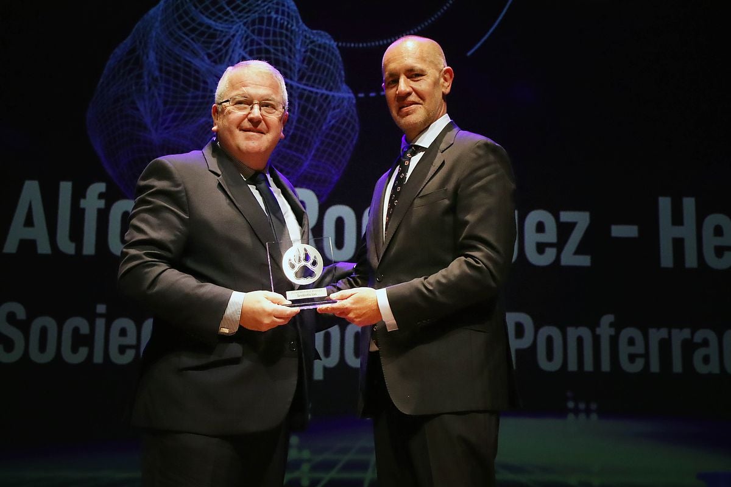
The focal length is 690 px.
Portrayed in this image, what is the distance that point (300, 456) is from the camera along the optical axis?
4250mm

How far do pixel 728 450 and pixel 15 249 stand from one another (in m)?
4.65

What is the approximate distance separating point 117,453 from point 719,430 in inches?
149

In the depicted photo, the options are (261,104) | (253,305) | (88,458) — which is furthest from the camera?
(88,458)

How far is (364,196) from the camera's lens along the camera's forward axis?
443 cm

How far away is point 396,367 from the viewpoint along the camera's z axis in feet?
7.39

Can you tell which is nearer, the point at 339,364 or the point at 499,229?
the point at 499,229

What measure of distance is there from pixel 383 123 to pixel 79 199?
1964mm

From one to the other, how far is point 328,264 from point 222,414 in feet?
1.94

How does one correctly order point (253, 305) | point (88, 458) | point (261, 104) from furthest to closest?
1. point (88, 458)
2. point (261, 104)
3. point (253, 305)

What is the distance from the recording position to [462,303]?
2.19m

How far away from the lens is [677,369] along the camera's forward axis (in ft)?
14.6

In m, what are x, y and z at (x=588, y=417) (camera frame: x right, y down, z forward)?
(1.40, 1.09, 4.35)

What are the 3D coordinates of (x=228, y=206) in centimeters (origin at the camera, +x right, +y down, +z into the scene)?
(-46, -12, 233)

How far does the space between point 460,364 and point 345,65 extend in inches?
108

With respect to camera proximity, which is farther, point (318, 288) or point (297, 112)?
point (297, 112)

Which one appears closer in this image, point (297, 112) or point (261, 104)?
point (261, 104)

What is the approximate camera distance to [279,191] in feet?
8.63

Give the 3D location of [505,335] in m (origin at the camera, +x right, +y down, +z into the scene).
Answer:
(0.48, 0.31, 2.36)

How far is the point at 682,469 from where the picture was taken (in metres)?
4.38

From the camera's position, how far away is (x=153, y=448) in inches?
87.2

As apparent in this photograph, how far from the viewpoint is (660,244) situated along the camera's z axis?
4570 millimetres

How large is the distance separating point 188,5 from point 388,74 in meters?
2.32
